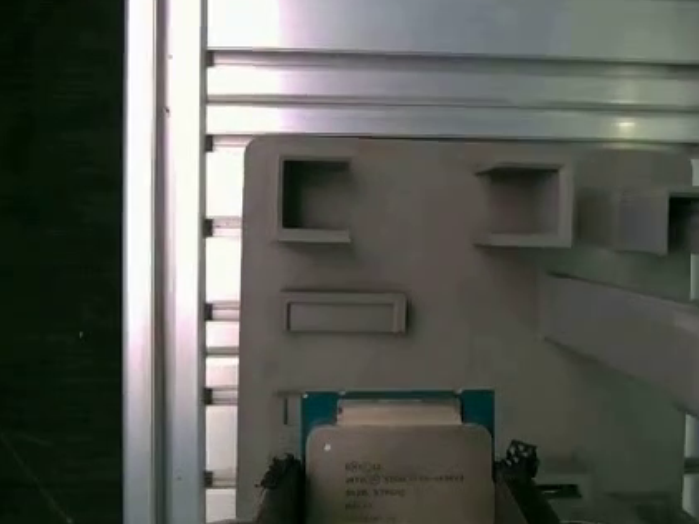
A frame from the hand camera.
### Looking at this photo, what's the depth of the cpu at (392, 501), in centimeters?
15.0 cm.

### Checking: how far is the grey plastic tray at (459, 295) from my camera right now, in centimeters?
31.4 cm.

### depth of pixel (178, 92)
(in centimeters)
30.5 cm.

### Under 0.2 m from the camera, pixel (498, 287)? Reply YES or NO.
NO.

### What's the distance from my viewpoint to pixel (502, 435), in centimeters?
32.0 cm.

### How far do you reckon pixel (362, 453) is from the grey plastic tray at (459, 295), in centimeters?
17.3 cm.

